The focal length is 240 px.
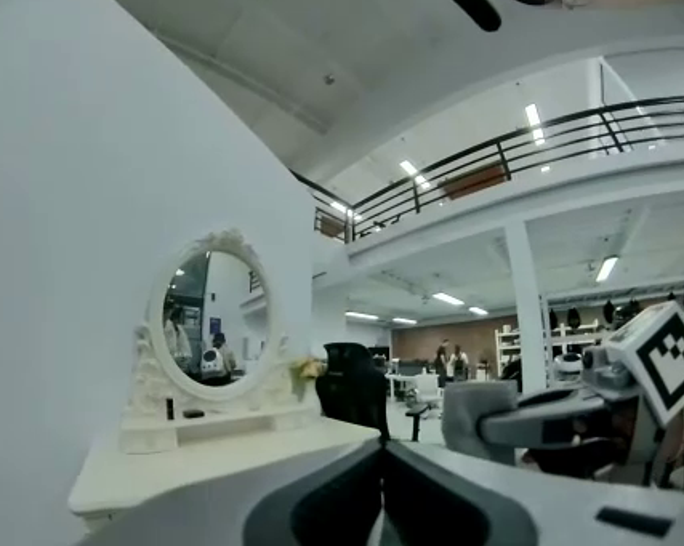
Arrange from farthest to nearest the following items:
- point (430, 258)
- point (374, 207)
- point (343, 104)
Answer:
point (343, 104), point (374, 207), point (430, 258)

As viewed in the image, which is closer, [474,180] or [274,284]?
[274,284]

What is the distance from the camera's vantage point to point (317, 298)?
14.644 ft

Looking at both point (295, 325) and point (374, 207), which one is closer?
point (295, 325)

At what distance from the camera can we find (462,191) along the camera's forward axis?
110.69 inches

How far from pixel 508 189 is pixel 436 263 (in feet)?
5.593

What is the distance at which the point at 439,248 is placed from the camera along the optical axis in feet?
9.533

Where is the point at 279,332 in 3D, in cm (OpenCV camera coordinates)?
(-29.8, 27.0, 111.0)

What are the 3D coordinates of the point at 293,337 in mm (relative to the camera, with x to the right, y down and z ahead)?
(-241, 307, 1157)

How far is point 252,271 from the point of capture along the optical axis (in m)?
1.142

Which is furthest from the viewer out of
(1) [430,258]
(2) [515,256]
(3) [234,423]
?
(1) [430,258]

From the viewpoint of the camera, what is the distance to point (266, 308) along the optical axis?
113.9 cm

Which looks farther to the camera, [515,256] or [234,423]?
[515,256]

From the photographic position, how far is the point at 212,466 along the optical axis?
0.513 meters

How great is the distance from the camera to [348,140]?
436.3 centimetres

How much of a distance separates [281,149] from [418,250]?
4.141 meters

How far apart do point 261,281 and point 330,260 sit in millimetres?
2547

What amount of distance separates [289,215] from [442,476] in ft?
4.668

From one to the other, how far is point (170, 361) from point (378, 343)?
16.088 feet

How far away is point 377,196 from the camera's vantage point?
12.764 feet

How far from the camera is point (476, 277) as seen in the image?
413.7cm

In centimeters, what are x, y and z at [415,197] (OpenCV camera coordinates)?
(100.4, -108.9, 329.5)

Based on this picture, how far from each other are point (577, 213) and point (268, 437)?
9.914ft
